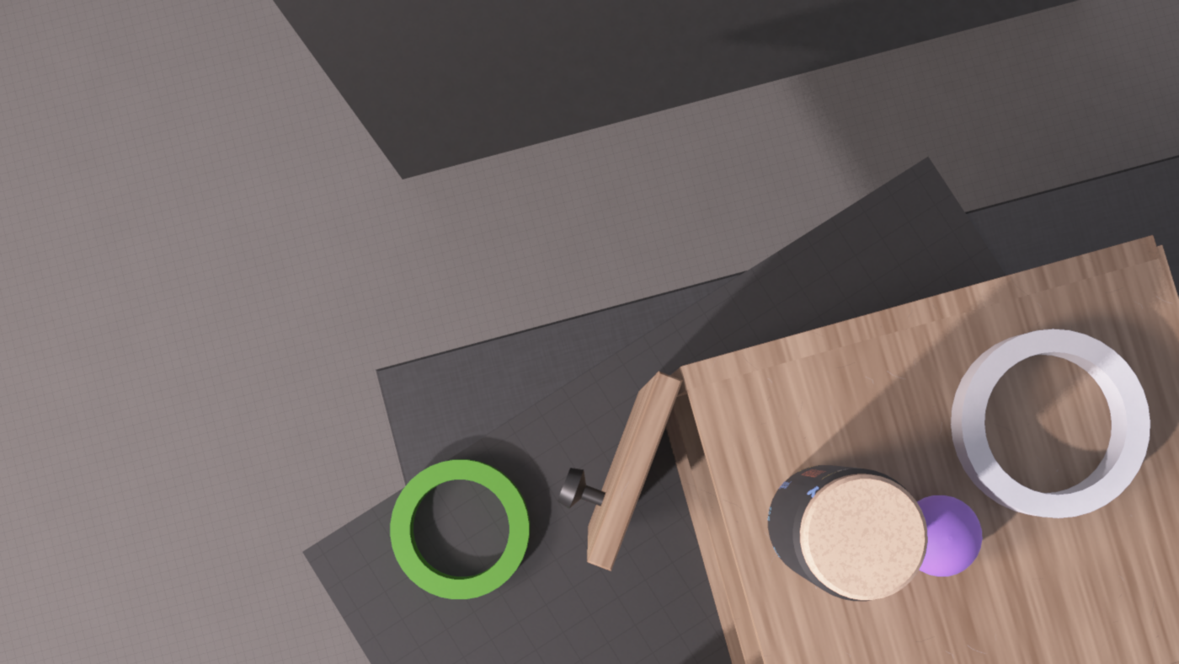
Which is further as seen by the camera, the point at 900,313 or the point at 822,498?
the point at 900,313

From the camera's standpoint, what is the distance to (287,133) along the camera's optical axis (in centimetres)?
210.9

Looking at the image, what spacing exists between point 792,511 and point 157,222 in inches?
61.09

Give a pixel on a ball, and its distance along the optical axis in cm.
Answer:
(949, 535), 78.6 cm

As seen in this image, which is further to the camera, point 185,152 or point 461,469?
point 185,152

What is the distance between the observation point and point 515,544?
1.16m

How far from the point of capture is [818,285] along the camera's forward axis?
3.914 feet

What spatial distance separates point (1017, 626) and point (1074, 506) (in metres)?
0.07

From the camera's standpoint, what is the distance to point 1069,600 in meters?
0.83

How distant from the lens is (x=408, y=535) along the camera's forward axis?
1156 mm

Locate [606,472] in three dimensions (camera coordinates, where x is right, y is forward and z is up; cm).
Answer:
(1.3, 118.3, -10.9)

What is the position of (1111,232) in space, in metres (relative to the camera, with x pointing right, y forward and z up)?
(0.411, 1.198, 0.079)

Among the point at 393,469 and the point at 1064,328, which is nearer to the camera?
the point at 1064,328

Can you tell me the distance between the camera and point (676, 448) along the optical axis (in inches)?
46.09

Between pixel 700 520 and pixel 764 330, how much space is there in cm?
15.6

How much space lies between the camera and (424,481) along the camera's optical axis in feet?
3.80

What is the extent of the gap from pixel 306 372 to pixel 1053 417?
140.8 cm

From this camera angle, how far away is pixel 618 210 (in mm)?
2101
